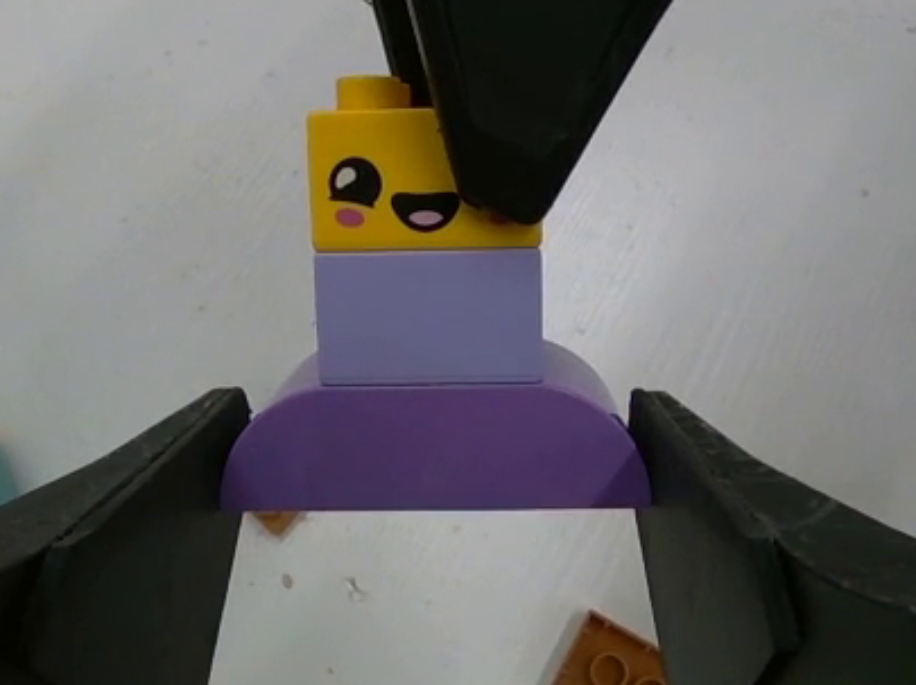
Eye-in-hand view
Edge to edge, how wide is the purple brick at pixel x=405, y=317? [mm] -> 19
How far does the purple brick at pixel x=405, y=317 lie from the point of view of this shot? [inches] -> 4.9
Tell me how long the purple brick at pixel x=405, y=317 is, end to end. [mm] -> 31
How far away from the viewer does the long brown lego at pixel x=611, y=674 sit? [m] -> 0.312
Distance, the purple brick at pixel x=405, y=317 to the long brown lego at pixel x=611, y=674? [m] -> 0.234
